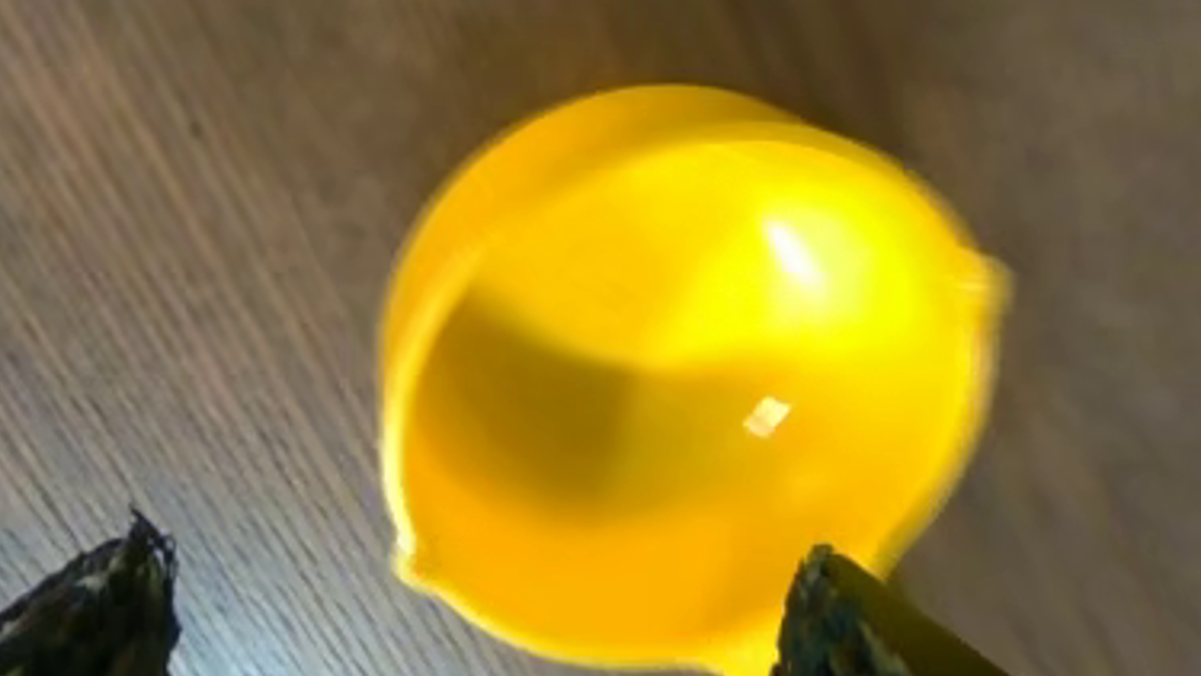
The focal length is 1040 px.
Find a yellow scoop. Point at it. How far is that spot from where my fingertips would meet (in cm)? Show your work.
Where the fingertips would meet: at (485, 604), depth ≈ 9.5 cm
Yellow scoop: at (696, 296), depth ≈ 13.3 cm
Ahead = object depth - fingertip depth = 13.3 - 9.5 = 3.8 cm
Right of the fingertips ≈ 2.6 cm
Down from the fingertips ≈ -2.6 cm
Straight-line distance = √(ahead² + right² + down²) = √(3.8² + 2.6² + (-2.6)²) = 5.3 cm
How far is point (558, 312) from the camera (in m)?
0.133
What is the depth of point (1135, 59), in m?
0.139
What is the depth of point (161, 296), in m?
0.130
